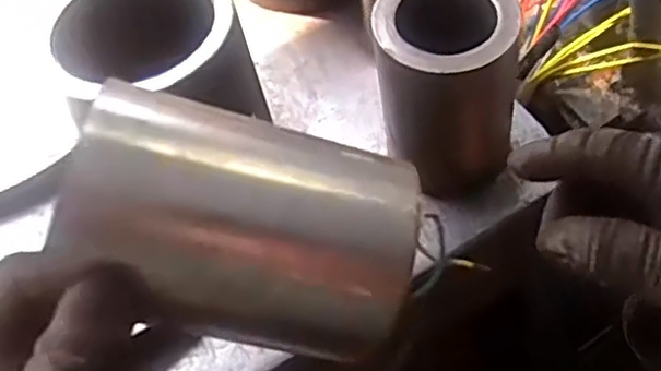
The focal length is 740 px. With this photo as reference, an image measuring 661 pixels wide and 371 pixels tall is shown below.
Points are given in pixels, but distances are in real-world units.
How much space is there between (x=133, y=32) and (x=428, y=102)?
0.576 feet

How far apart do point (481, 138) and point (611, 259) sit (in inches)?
8.09

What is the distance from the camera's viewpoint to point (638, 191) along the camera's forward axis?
0.979 ft

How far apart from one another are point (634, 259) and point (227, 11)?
0.874 feet

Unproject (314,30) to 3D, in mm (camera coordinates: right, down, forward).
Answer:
(-13, -132, 623)

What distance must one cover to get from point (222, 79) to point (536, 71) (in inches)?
13.32

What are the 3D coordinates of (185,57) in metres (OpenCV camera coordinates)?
(-0.079, -0.071, 0.416)

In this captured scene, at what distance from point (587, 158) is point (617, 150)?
0.01 meters

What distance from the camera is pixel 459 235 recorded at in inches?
19.65

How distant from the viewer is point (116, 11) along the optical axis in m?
0.44

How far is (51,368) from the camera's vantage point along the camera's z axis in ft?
0.88

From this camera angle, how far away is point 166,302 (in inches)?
11.24

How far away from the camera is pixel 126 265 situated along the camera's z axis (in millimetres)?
278

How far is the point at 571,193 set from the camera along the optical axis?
0.33m

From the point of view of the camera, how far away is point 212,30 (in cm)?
42.1

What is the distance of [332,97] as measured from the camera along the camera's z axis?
57.9cm

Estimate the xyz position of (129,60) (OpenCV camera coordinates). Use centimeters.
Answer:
(-11.1, -7.1, 42.4)
